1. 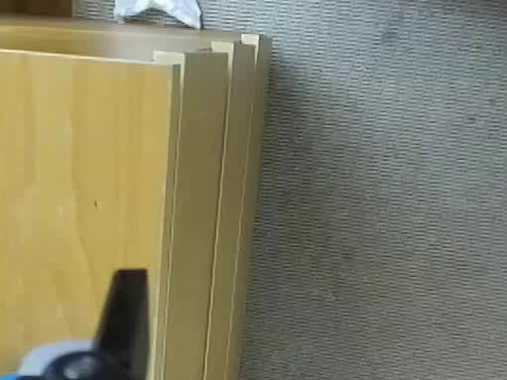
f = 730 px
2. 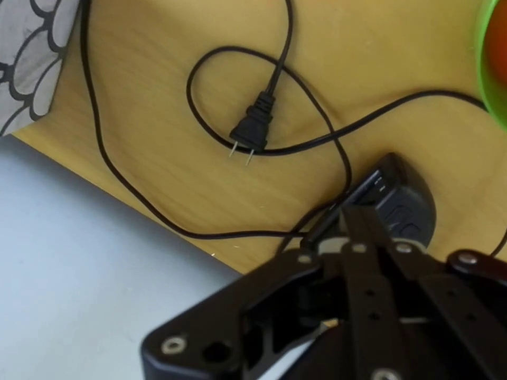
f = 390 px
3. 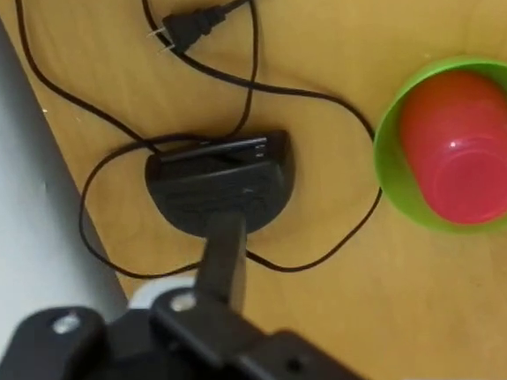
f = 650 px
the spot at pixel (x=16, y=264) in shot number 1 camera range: 45.2 cm
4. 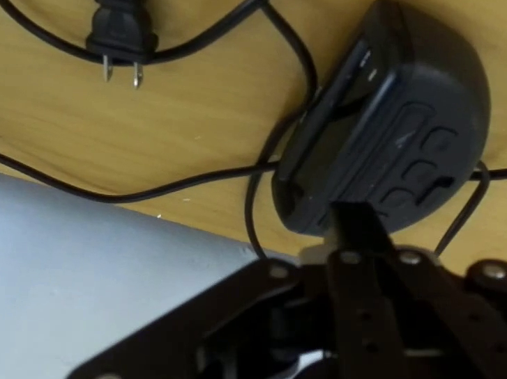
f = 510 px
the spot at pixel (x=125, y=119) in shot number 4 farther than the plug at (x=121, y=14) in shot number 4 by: 5.4 cm
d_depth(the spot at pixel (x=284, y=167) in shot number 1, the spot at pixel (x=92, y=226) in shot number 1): 73.6 cm
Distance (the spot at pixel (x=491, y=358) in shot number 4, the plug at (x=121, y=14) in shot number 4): 16.3 cm
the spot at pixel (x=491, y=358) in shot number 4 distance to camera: 8.5 cm
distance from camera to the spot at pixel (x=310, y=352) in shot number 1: 123.0 cm
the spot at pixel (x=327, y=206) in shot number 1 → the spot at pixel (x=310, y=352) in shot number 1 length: 25.4 cm
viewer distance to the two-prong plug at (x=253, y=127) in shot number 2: 25.7 cm
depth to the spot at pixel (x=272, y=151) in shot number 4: 24.5 cm
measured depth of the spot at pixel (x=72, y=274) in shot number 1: 44.9 cm
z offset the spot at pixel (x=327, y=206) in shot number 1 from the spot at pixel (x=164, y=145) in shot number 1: 75.4 cm
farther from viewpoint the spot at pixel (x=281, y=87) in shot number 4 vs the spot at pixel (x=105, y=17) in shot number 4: the spot at pixel (x=281, y=87) in shot number 4
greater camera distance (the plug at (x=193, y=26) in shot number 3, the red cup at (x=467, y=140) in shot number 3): the plug
